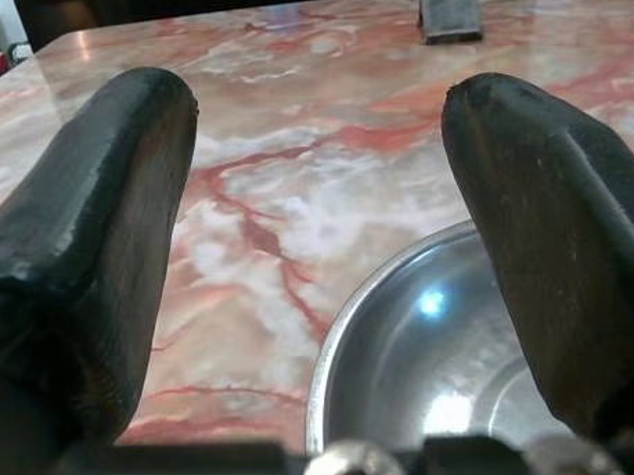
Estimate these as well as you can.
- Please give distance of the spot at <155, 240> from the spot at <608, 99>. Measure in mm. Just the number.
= 383
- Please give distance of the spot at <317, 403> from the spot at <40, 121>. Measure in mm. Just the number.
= 417
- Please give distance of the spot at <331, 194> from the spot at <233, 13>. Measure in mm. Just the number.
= 497
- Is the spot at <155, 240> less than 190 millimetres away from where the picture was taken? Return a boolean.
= True
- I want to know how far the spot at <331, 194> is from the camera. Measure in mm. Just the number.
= 310
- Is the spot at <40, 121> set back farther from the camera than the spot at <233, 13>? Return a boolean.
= False
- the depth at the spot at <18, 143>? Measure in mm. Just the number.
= 432
